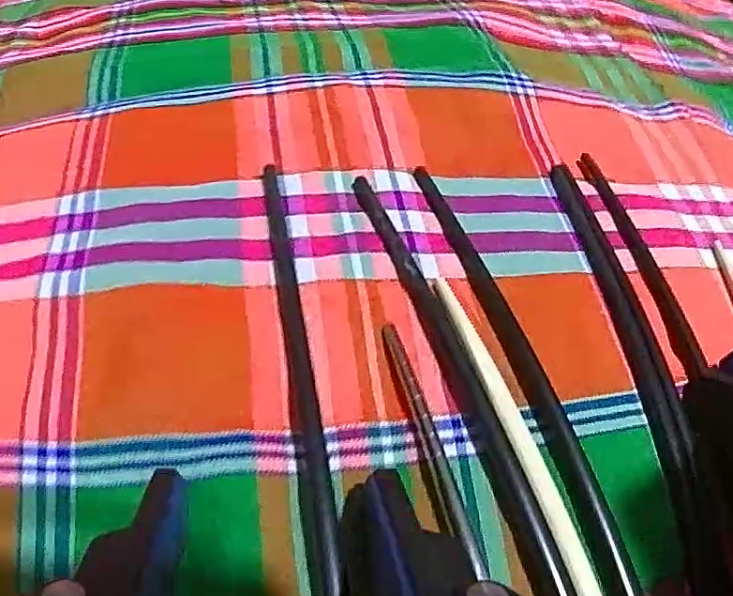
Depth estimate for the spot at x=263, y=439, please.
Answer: The spot at x=263, y=439 sits 13 cm from the camera.
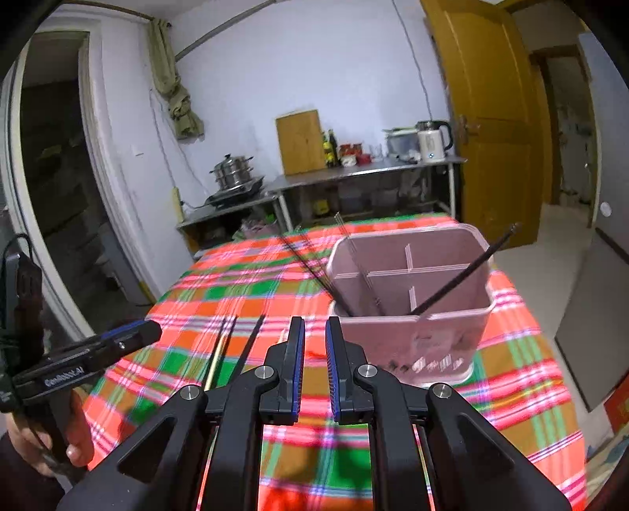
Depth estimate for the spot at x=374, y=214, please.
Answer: The spot at x=374, y=214 sits 156 cm from the camera.
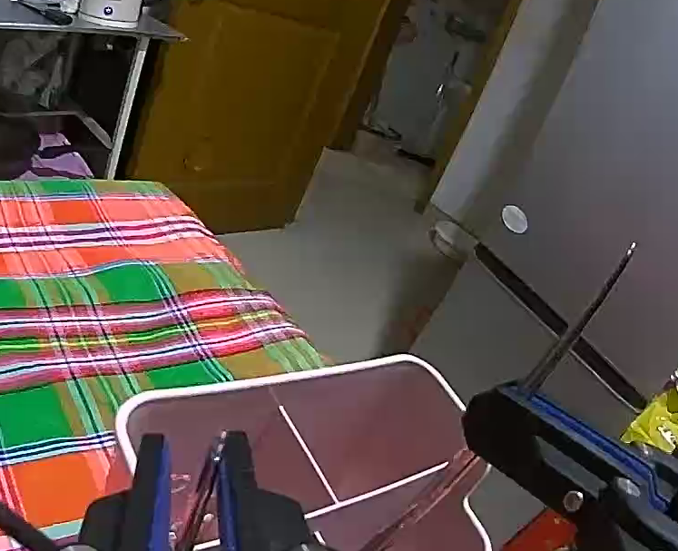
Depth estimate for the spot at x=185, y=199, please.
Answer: The spot at x=185, y=199 sits 174 cm from the camera.
